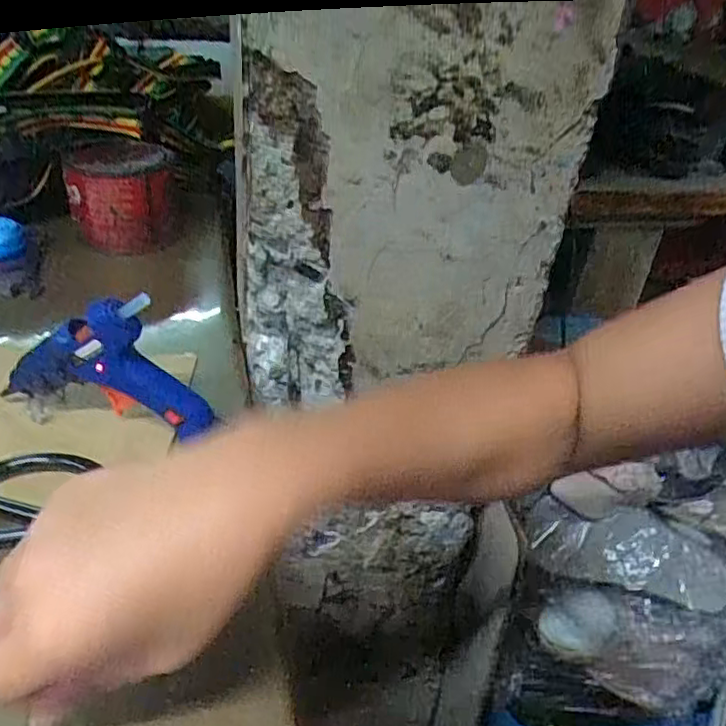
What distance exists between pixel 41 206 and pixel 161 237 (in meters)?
0.127

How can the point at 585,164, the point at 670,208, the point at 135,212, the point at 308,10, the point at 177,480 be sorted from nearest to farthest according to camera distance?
the point at 177,480 → the point at 308,10 → the point at 585,164 → the point at 670,208 → the point at 135,212

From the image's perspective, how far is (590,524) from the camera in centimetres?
64.2

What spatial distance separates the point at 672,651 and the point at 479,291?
473mm

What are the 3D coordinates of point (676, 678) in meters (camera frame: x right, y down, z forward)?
(0.323, 0.325, 0.653)

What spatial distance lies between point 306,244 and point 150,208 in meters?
0.317

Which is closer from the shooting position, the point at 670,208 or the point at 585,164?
the point at 585,164

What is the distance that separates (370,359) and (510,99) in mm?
188

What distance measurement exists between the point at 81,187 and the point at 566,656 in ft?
2.252

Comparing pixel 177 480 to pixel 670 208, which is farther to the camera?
pixel 670 208

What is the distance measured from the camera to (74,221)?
0.651 metres

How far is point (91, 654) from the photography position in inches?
7.91

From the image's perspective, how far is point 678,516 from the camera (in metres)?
0.722

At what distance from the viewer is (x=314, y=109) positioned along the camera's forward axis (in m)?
0.344

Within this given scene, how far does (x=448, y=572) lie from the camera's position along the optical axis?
617 mm

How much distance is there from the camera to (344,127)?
1.145ft

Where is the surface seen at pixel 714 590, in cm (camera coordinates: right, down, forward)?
(36.3, 23.5, 65.4)

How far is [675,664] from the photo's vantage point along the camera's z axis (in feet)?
2.142

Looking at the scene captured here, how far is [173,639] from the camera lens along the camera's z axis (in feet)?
0.705

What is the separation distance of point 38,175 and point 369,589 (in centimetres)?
52.4

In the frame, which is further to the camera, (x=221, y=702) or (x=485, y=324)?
(x=485, y=324)

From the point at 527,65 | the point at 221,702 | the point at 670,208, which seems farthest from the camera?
the point at 670,208

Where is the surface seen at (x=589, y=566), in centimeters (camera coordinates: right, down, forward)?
(22.7, 20.4, 63.4)
